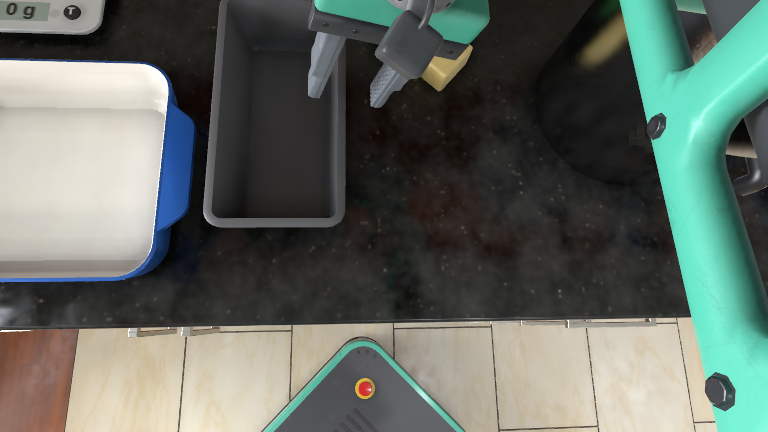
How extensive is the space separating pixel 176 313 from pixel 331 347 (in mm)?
923

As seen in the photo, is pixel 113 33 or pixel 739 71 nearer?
pixel 739 71

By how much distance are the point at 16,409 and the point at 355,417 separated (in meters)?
0.977

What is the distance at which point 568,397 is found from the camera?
1.330 metres

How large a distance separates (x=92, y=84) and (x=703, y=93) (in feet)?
1.769

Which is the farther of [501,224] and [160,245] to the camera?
[501,224]

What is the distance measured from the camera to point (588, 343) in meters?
1.374

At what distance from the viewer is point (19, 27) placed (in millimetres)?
478

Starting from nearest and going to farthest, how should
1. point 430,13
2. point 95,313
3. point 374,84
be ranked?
1. point 430,13
2. point 374,84
3. point 95,313

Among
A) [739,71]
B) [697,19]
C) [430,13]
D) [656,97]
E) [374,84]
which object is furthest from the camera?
[374,84]

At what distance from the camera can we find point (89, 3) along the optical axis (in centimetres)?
49.1

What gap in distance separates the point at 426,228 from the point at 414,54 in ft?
0.945

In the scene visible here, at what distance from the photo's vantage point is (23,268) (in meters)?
0.430

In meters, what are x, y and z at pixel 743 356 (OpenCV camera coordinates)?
(0.058, 0.023, 0.070)

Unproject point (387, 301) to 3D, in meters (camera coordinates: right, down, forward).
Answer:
(0.004, 0.091, 0.458)

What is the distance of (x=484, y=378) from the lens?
4.344 feet

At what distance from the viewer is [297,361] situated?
129.5cm

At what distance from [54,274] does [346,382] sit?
76.9 cm

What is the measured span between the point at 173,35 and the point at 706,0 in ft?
1.786

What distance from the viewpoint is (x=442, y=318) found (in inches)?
18.06

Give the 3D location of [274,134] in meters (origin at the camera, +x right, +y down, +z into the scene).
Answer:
(-0.124, -0.092, 0.489)

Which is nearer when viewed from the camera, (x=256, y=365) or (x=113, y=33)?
(x=113, y=33)

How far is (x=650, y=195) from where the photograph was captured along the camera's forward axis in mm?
509
